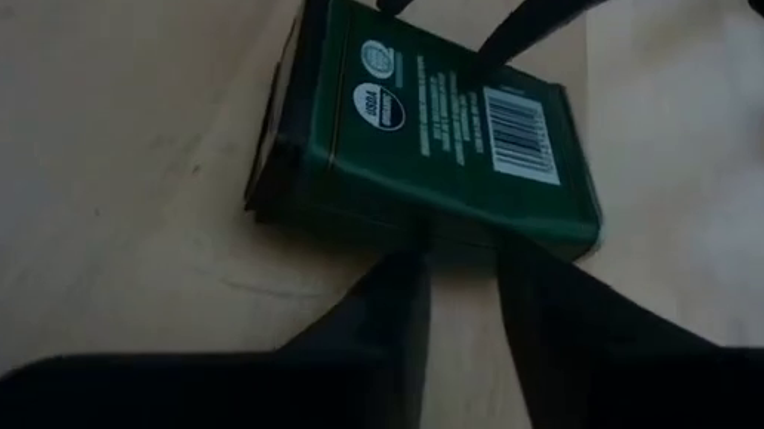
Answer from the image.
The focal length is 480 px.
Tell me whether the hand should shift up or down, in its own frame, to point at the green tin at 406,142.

up

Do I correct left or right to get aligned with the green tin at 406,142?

left

